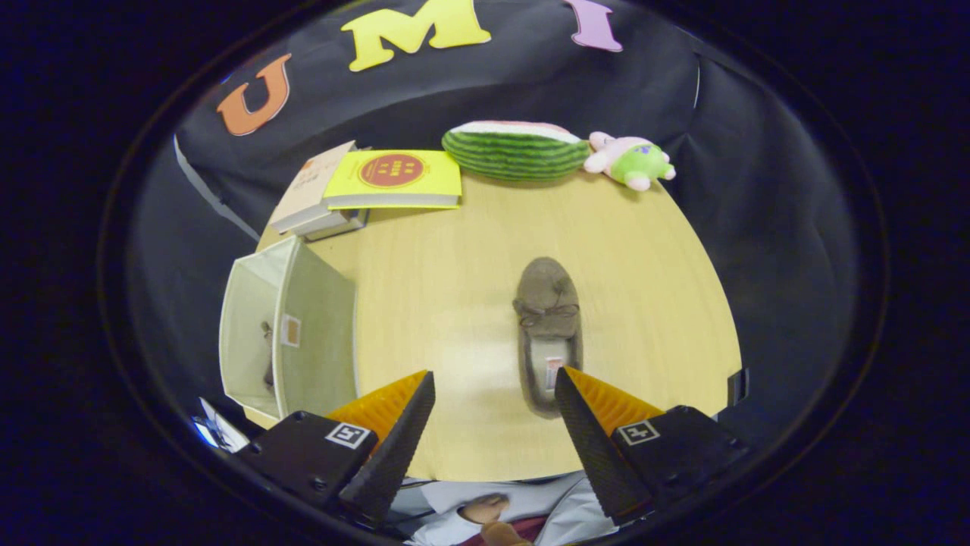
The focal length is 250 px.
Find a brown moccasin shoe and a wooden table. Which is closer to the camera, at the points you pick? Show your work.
Brown moccasin shoe: pixel (547, 330), depth ≈ 26.3 cm
Wooden table: pixel (455, 288), depth ≈ 38.9 cm
Compare the depths: 26.3 < 38.9
Closer to the camera: brown moccasin shoe
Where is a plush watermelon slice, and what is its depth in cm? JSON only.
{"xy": [515, 150], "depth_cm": 39.4}
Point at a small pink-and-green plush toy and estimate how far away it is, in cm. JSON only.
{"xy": [633, 161], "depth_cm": 38.5}
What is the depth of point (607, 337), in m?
0.323
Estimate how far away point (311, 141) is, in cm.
47.0
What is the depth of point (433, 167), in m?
0.477
